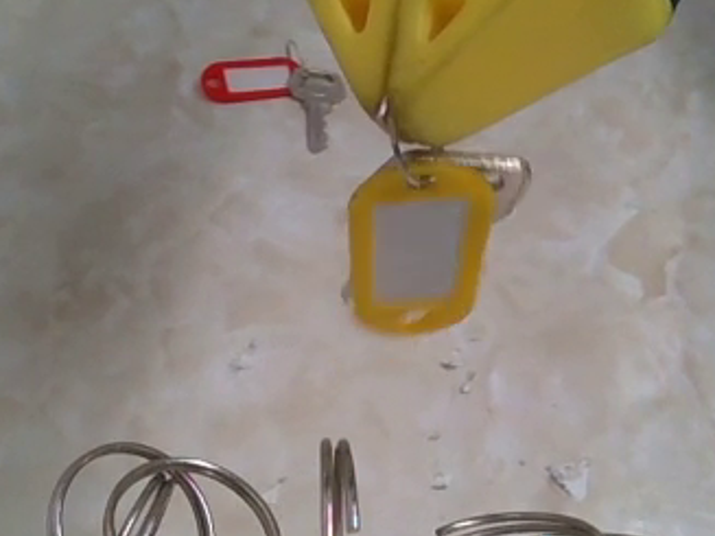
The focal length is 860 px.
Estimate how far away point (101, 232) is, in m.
0.329
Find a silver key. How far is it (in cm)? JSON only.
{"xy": [320, 90], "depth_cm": 38.9}
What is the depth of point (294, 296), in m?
0.316
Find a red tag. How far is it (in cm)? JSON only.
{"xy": [241, 79], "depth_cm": 38.9}
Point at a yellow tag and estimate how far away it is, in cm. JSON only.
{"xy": [416, 235], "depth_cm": 12.9}
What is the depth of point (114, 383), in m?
0.287
